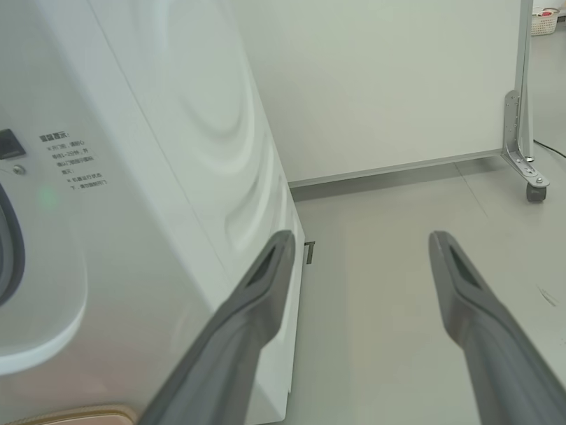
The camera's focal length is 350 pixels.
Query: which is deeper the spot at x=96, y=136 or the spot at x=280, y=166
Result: The spot at x=280, y=166 is further away.
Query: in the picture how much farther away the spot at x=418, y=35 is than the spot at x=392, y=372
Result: It's 253 millimeters farther away.
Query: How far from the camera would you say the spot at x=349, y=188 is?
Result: Approximately 1046 millimeters.
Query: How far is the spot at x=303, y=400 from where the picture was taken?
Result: Close to 508 millimeters.
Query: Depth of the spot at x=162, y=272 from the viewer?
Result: 321 millimeters or so.
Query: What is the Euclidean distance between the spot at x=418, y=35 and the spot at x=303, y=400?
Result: 770 millimeters or so.
